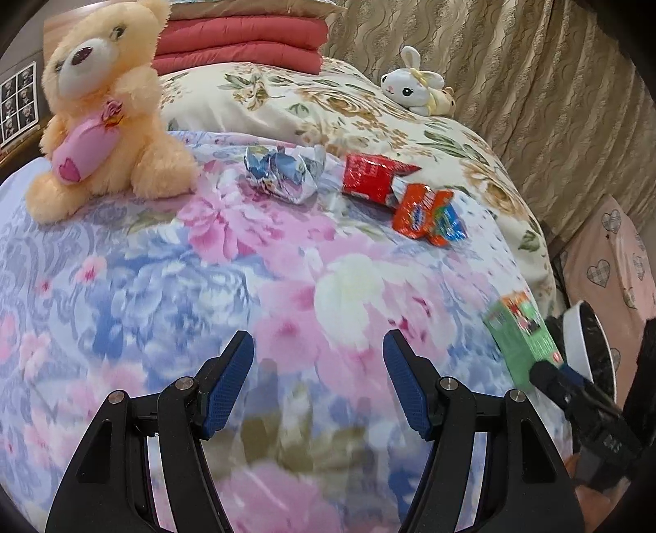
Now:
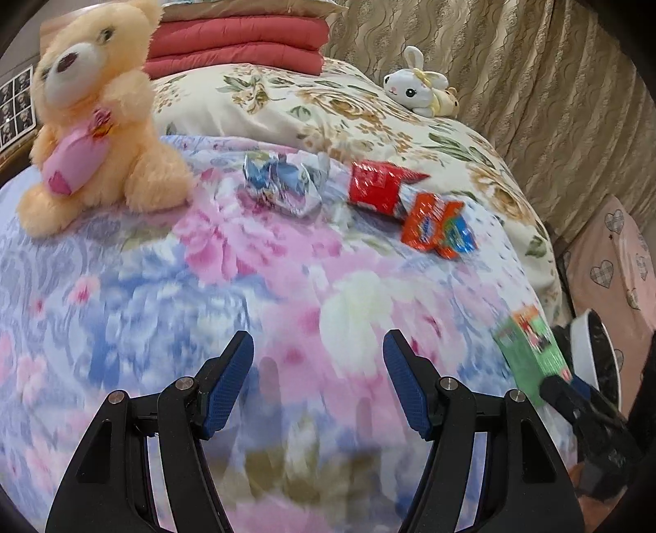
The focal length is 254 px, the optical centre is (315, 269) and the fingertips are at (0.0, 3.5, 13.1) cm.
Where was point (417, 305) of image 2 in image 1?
[407, 287]
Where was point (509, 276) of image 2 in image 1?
[500, 266]
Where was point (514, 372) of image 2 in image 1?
[504, 354]
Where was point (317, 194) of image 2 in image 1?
[313, 183]
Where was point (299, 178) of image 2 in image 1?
[297, 169]
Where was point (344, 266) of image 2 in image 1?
[338, 249]
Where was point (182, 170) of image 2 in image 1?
[187, 160]
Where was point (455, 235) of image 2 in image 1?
[446, 224]
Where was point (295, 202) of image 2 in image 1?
[292, 191]
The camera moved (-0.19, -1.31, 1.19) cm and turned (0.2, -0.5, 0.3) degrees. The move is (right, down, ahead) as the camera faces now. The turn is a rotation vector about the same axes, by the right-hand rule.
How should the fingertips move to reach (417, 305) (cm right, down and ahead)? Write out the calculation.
Same point in image 1: (407, 287)
Lens distortion: too large to triangulate
Depth by eye ≈ 18.2 cm
Right of the camera ≈ 7.8 cm
Down from the camera ≈ 2.7 cm
From the fingertips = (right, down, depth) - fingertips = (7.8, 2.7, 18.2) - (0.0, 3.5, 13.1) = (7.8, -0.8, 5.1) cm
If I closed now, would that point be between the fingertips? no
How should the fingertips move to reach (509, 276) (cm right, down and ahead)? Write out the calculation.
Same point in image 1: (500, 266)
Lens distortion: too large to triangulate
Depth by eye ≈ 23.6 cm
Right of the camera ≈ 23.0 cm
Down from the camera ≈ 0.9 cm
From the fingertips = (right, down, depth) - fingertips = (23.0, 0.9, 23.6) - (0.0, 3.5, 13.1) = (23.0, -2.6, 10.5) cm
If I closed now, would that point be between the fingertips? no
